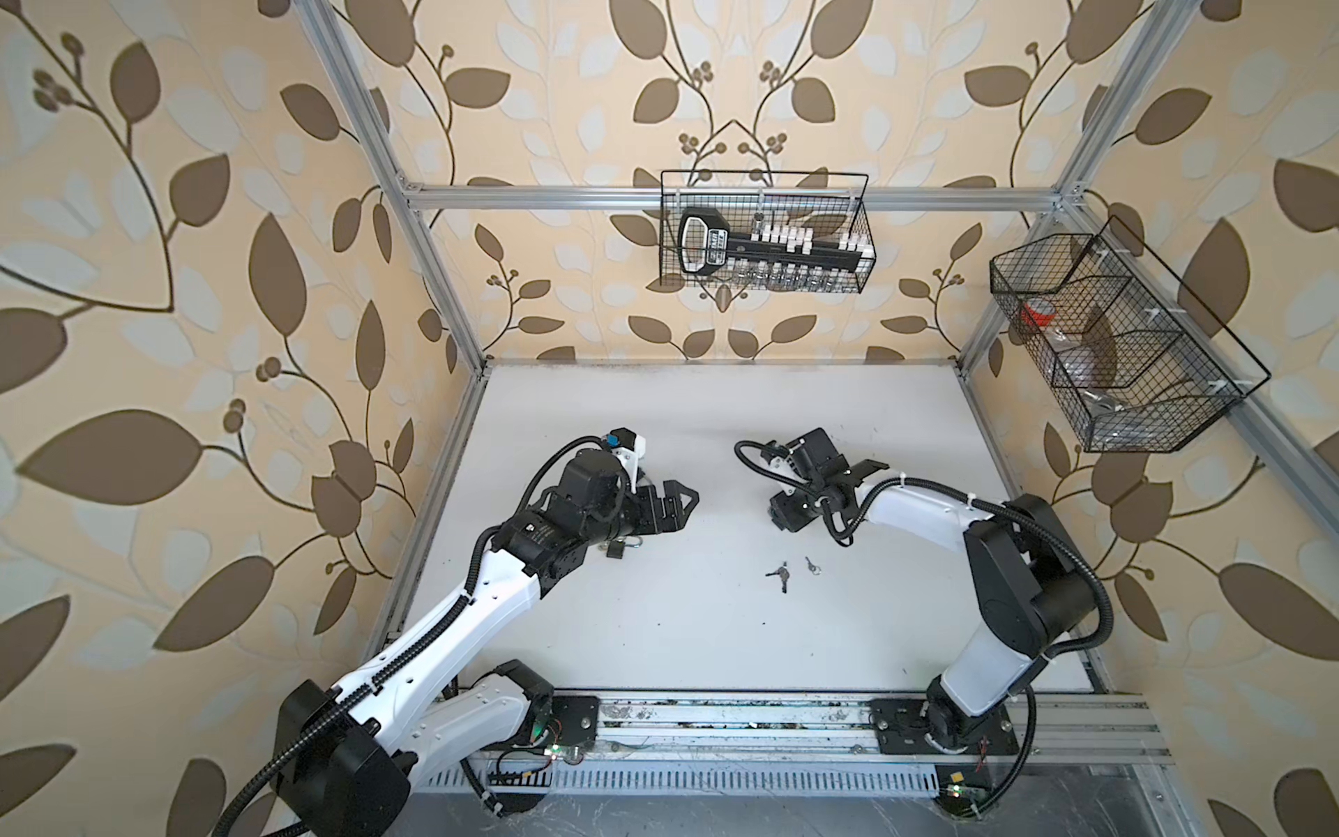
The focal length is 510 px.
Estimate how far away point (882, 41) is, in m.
0.770
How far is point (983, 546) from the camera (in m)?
0.476
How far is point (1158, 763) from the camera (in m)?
0.725
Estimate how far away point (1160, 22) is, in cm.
72.7
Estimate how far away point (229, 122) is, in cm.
62.3
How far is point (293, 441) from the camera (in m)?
0.712
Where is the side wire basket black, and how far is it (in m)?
(1135, 363), 0.743 m
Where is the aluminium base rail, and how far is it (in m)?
(692, 727), 0.760 m
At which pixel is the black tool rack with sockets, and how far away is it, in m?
(771, 256), 0.867 m
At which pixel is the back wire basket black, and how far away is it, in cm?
(721, 231), 84.0 cm
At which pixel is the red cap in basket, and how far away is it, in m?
(1038, 312), 0.893 m
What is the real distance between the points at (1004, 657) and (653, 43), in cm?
92.7
